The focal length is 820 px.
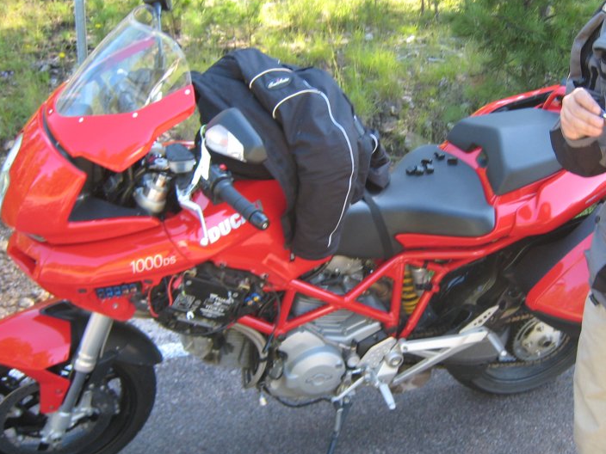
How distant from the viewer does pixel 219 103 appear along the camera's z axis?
2.49 m

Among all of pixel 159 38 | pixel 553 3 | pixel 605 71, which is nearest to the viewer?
pixel 605 71

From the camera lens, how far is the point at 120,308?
249 cm

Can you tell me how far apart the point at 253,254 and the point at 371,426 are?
1.04 metres

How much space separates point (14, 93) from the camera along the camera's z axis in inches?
233

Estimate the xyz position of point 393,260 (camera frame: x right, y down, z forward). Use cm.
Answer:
(31, 11, 276)

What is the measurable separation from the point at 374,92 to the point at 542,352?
324cm

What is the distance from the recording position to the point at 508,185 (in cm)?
278

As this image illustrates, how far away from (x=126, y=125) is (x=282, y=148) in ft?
1.43

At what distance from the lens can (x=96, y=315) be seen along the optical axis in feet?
8.45

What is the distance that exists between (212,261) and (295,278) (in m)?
0.28

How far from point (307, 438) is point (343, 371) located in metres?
0.46

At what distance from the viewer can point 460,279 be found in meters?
2.99

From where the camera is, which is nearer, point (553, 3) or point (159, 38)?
point (159, 38)

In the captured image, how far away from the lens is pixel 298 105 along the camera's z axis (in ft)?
7.76

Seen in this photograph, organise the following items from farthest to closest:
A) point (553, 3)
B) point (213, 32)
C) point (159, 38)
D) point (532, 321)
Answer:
point (213, 32) → point (553, 3) → point (532, 321) → point (159, 38)

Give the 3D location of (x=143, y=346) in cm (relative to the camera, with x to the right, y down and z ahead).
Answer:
(-51, 38, 271)

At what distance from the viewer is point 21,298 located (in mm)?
4233

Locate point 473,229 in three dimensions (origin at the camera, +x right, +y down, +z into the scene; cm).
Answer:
(57, 1, 271)

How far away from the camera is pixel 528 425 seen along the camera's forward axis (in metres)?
3.18

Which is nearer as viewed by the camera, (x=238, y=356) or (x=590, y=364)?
(x=590, y=364)

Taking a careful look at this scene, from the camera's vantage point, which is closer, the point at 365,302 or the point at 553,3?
the point at 365,302

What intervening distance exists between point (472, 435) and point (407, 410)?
11.1 inches
